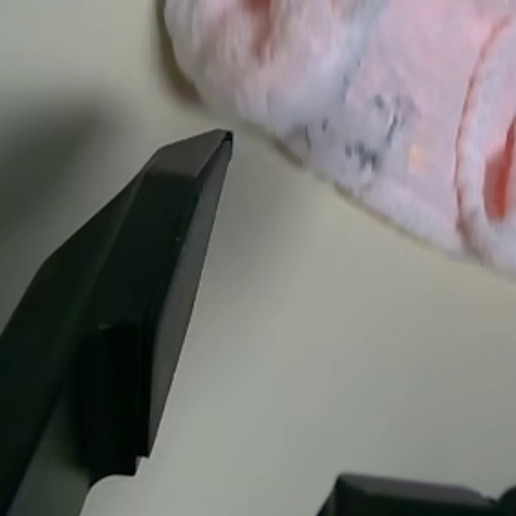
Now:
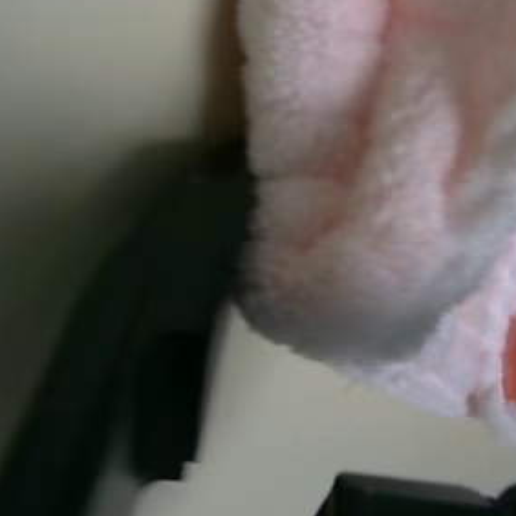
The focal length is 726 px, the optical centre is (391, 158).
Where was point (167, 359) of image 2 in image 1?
on the gripper
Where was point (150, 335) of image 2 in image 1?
on the gripper
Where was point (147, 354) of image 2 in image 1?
on the gripper
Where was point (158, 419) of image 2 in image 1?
on the gripper
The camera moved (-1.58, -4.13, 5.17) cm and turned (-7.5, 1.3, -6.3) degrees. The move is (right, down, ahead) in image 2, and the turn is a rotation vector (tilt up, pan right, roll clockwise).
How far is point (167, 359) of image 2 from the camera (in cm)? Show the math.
In image 1: it moves with the camera, so can't triangulate
Depth by eye ≈ 8.8 cm
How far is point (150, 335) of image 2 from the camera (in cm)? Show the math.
In image 1: it moves with the camera, so can't triangulate
Depth by eye ≈ 8.2 cm
